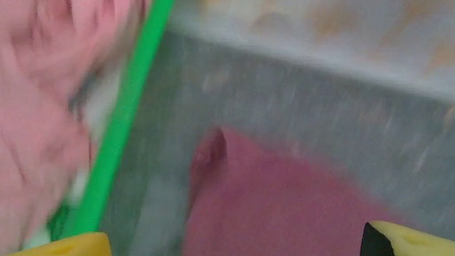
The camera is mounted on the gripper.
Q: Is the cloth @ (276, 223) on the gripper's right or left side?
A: right
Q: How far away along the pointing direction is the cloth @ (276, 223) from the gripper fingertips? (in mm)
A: about 184 mm
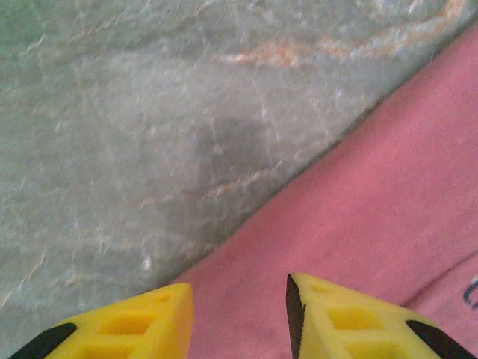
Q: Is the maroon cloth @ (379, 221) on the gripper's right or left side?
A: right
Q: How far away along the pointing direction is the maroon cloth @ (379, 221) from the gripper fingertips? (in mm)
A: about 39 mm
